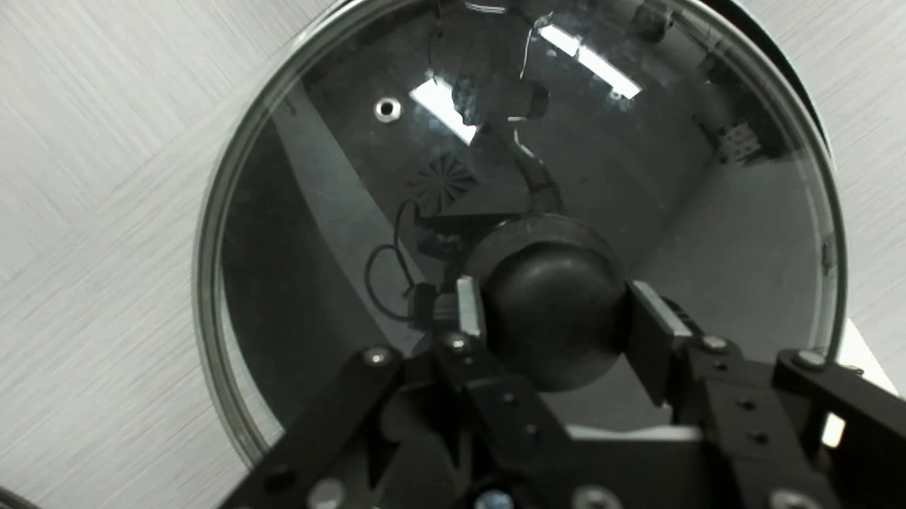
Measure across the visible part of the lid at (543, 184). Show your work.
True size ≈ 25.3 cm
Opposite edges: (198, 251), (819, 131)
Size in the image = √((819 - 198)² + (251 - 131)²) = 632 px
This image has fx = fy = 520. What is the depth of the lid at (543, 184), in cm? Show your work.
Depth = focal length × true size / size in the image = 520 × 25.3 / 632 = 20.8 cm
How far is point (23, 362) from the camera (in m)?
0.32
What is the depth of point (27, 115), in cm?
29.6
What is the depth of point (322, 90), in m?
0.20
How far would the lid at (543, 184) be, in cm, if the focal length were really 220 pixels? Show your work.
Depth = focal length × true size / size in the image = 220 × 25.3 / 632 = 8.8 cm
